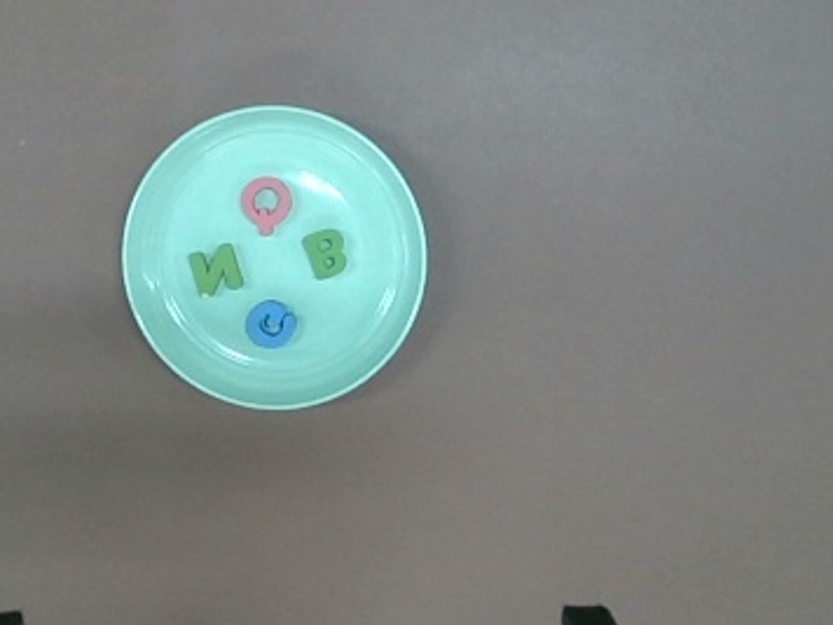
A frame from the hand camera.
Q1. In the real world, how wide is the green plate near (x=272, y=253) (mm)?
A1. Looks like 197 mm.

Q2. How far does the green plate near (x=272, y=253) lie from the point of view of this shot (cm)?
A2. 60.9 cm from the camera.

